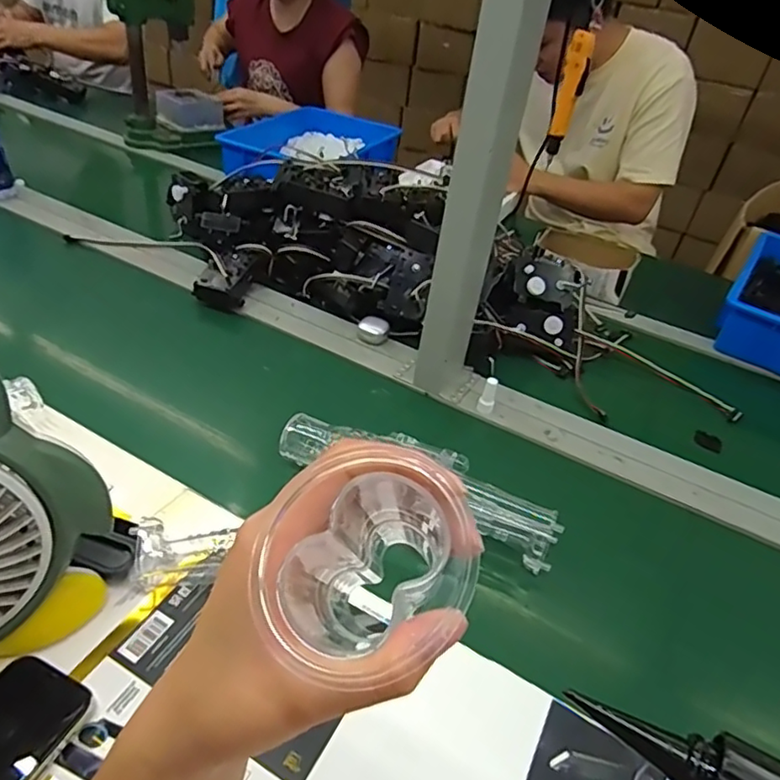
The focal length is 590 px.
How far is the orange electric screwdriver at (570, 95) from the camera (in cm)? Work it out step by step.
Edges: (583, 29), (549, 162)
Real span parallel to the image plane ≈ 24.2 cm
Span in the image = √((583 - 549)² + (162 - 29)²) = 137 px
Distance = focal length × real span / span in the image = 590 × 24.2 / 137 = 104.2 cm
